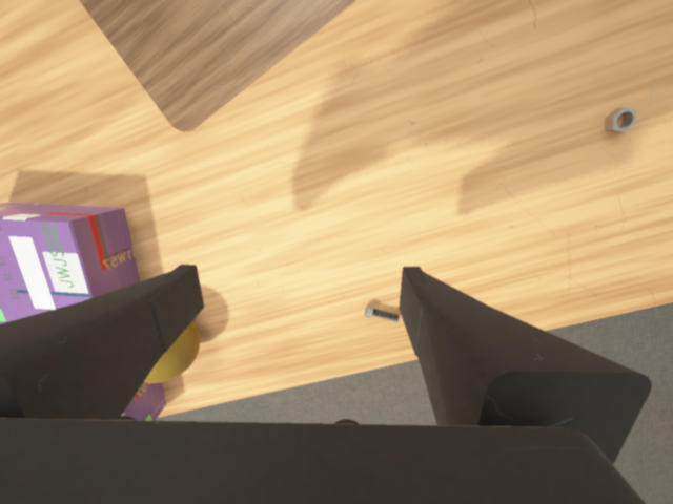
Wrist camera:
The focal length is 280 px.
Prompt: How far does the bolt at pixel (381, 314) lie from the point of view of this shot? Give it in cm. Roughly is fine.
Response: 17 centimetres or so.

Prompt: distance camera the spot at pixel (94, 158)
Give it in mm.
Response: Roughly 153 millimetres.

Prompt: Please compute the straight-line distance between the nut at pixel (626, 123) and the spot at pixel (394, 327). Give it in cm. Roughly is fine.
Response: That's roughly 15 centimetres.

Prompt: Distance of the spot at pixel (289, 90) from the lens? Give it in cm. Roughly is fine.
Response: The depth is 14 centimetres.

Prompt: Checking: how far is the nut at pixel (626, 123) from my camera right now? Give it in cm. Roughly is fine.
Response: Maybe 13 centimetres.

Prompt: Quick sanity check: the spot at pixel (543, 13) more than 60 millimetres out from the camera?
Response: yes

